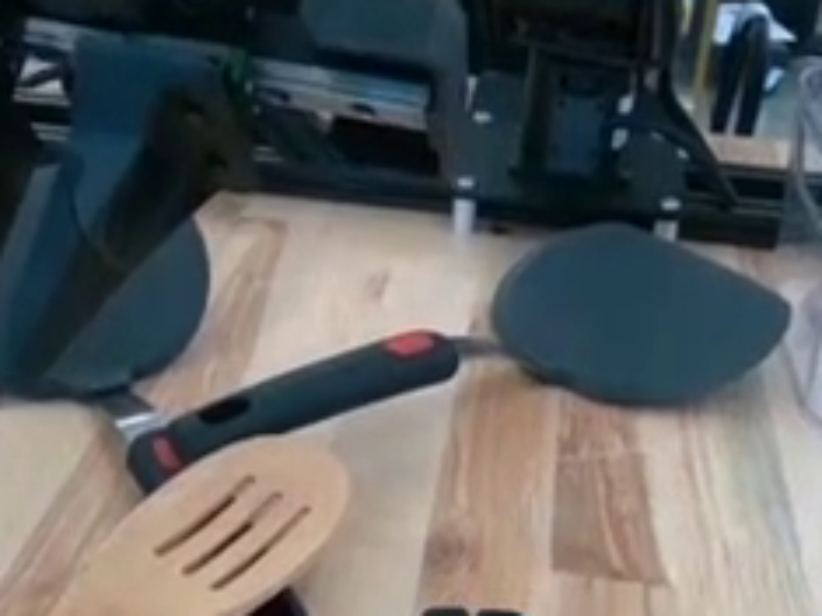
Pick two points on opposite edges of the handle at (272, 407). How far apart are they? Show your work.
Real size ≈ 12.8 cm
Endpoints: (131, 456), (455, 345)
Size in pixels = √((455 - 131)² + (456 - 345)²) = 342 px
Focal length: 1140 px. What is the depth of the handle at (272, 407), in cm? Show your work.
Distance = focal length · real size / size in pixels = 1140 · 12.8 / 342 = 42.7 cm
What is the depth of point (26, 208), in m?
0.310
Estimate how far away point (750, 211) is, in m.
0.609
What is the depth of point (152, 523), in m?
0.360
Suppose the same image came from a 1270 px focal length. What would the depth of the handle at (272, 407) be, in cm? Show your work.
Distance = focal length · real size / size in pixels = 1270 · 12.8 / 342 = 47.5 cm
